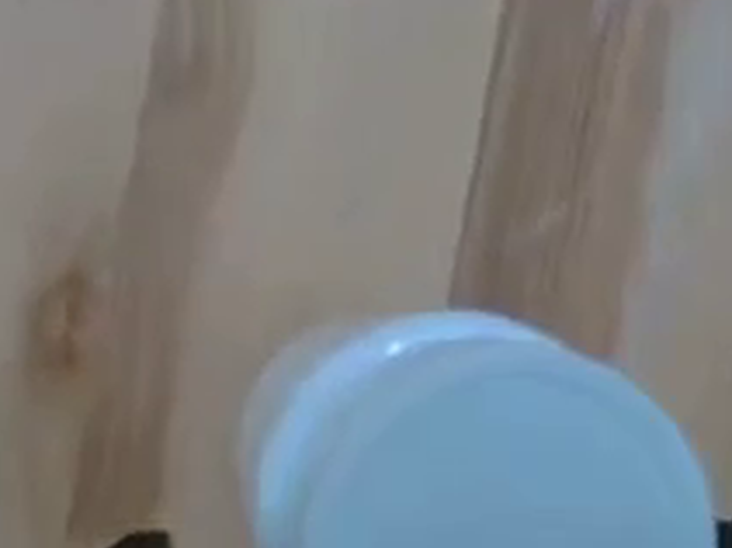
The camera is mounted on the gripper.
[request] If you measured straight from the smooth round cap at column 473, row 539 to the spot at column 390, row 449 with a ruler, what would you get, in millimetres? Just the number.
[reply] 10
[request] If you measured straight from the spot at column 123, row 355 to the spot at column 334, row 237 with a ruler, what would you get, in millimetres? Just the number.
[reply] 36
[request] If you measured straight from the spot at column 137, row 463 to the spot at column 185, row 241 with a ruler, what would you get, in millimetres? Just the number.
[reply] 33
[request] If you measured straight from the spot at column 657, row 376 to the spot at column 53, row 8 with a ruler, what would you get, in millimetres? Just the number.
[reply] 108
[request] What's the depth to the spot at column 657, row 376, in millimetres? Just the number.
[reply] 180
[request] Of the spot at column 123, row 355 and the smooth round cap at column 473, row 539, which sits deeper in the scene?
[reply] spot at column 123, row 355
